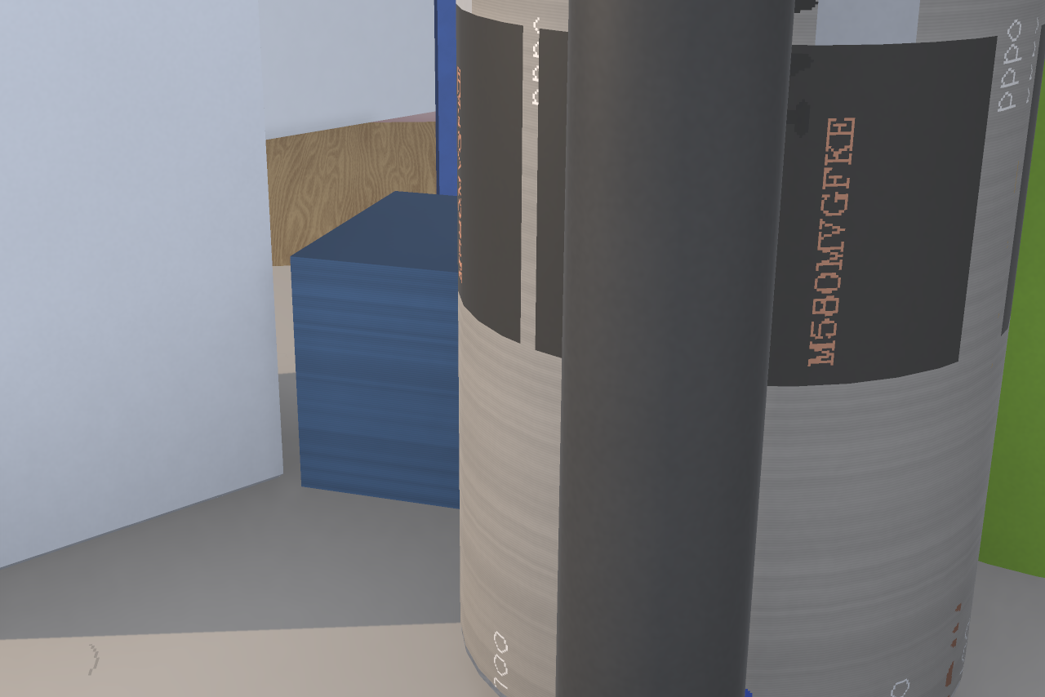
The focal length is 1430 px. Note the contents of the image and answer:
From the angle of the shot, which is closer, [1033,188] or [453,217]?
[1033,188]

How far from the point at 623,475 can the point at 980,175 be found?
0.179ft

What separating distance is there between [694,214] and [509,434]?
0.058m

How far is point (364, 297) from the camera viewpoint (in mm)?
224

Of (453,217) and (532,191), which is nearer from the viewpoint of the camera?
(532,191)

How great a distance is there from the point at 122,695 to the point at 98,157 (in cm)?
7.5

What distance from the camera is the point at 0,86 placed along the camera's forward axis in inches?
7.55

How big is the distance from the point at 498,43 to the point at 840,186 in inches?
1.50

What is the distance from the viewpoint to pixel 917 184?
0.140m

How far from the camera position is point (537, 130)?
5.74 inches

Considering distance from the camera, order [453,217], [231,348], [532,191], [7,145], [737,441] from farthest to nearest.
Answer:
[453,217] > [231,348] > [7,145] > [532,191] > [737,441]

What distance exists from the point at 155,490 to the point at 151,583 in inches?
0.84

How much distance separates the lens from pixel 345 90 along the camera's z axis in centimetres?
442.0

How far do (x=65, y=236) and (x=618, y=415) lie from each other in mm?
116

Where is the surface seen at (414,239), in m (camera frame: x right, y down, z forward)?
(-0.018, -0.018, 0.235)

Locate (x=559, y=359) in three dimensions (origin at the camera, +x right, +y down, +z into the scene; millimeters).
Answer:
(4, 1, 152)

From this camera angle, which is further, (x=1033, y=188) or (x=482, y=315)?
(x=1033, y=188)

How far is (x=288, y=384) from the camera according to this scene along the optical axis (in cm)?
28.2

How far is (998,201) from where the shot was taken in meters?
0.149

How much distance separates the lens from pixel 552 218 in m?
0.148

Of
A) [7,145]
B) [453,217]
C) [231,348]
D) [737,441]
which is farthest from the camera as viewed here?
[453,217]

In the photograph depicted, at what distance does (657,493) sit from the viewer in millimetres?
117

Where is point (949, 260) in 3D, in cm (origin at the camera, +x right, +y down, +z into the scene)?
(4.3, -0.9, 14.6)
